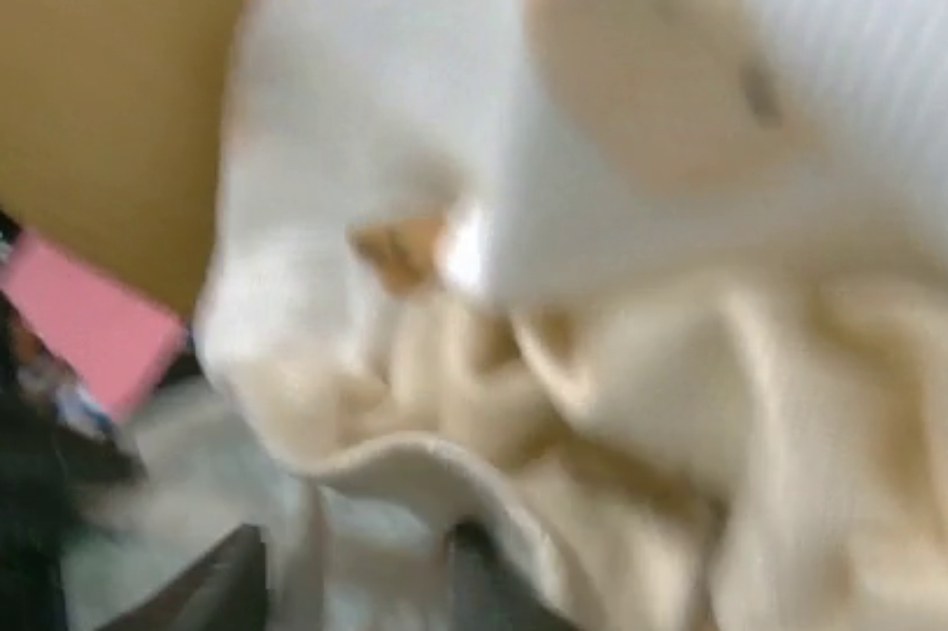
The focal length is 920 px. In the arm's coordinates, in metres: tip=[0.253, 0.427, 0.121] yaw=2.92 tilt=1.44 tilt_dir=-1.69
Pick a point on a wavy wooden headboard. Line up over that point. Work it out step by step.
Wavy wooden headboard: pixel (75, 103)
Where the gripper would land: (392, 564)
Gap right in the picture ≈ -0.031 m
Gap up in the picture ≈ 0.082 m
Picture right, in the arm's axes = (cos(yaw), sin(yaw)) = (cos(2.92), sin(2.92)) = (-0.976, 0.220)
Picture up, in the arm's axes = (-sin(yaw), cos(yaw)) = (-0.220, -0.976)
Move = gap right × picture right + gap up × picture up = -0.031 × (-0.976, 0.220) + 0.082 × (-0.220, -0.976) = (0.012, -0.087) m
New position = tip + move = (0.253, 0.427) + (0.012, -0.087) = (0.265, 0.340) m
Length of the move = √(0.012² + (-0.087)²) = 0.088 m
Lined up before moving (within 0.02 m)? 0.088 ≥ 0.02, so no
